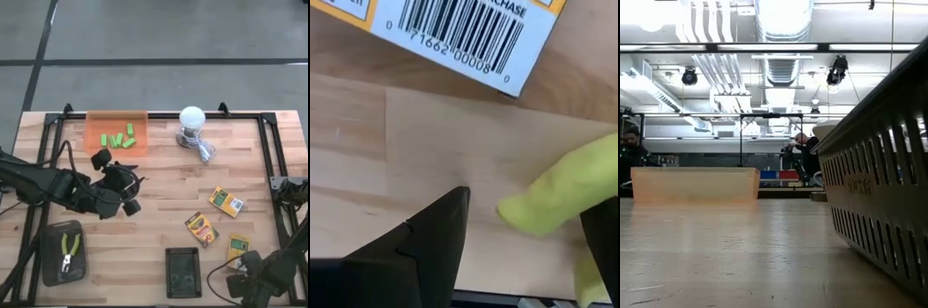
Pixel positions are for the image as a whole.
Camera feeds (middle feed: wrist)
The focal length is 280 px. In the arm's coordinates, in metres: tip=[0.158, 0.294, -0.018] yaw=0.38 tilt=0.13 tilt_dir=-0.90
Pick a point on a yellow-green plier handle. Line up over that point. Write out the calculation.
Yellow-green plier handle: at (617, 167)
Spot straight below the gripper: (531, 201)
Gap right in the image ≈ 0.023 m
Gap up in the image ≈ 0.025 m
Image right, in the arm's axes = (cos(yaw), sin(yaw)) = (cos(0.38), sin(0.38)) = (0.929, 0.371)
Image up, in the arm's axes = (-sin(yaw), cos(yaw)) = (-0.371, 0.929)
Move = gap right × image right + gap up × image up = 0.023 × (0.929, 0.371) + 0.025 × (-0.371, 0.929) = (0.012, 0.032) m
Target = tip + move = (0.158, 0.294) + (0.012, 0.032) = (0.170, 0.326) m
Distance to move = √(0.012² + 0.032²) = 0.034 m
Already lined up (within 0.02 m)? 0.034 ≥ 0.02, so no
